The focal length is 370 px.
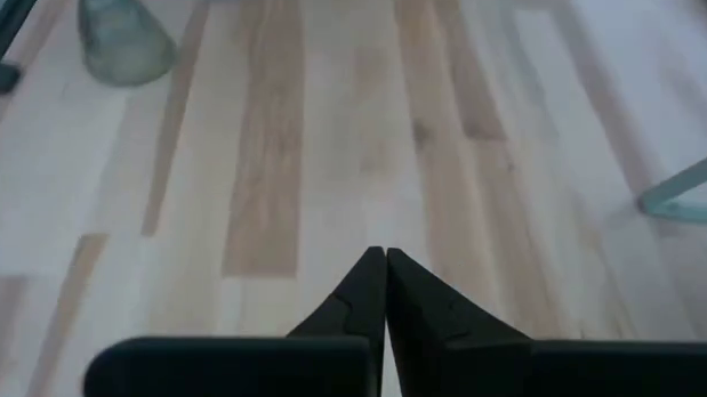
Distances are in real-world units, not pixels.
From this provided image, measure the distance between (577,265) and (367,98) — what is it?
8.01 inches

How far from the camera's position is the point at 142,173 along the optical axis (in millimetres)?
255

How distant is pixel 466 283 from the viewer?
0.245 m

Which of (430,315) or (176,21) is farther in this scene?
(176,21)

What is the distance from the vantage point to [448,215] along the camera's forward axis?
0.883 ft

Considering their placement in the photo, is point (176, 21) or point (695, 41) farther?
point (695, 41)

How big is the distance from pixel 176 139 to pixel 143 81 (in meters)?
0.065

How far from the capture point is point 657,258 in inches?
10.76

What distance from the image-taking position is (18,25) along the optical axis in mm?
306

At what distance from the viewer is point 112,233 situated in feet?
0.761

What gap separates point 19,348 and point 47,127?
153 mm

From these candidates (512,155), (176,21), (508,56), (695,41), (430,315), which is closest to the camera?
(430,315)

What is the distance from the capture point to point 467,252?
25.7 centimetres

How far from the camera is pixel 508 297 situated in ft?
0.802

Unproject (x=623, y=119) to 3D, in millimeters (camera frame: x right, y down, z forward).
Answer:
(248, -73, 343)

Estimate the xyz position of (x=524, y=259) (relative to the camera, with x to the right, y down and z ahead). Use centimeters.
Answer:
(11.9, 4.2, 25.9)

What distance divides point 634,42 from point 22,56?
58.1 cm

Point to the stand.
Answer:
[681, 197]
